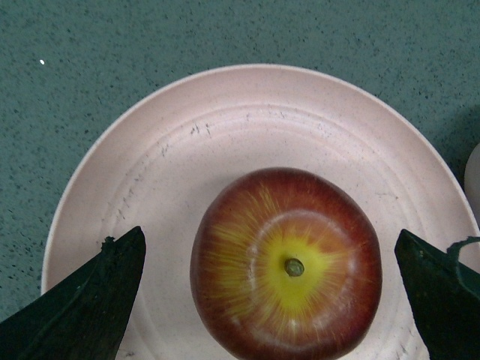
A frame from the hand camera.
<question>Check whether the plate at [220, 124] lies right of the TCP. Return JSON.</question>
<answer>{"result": false}</answer>
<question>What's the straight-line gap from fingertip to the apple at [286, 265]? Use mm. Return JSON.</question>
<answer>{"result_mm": 11}</answer>
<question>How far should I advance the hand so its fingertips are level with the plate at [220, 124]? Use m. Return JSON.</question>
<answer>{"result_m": 0.10}</answer>
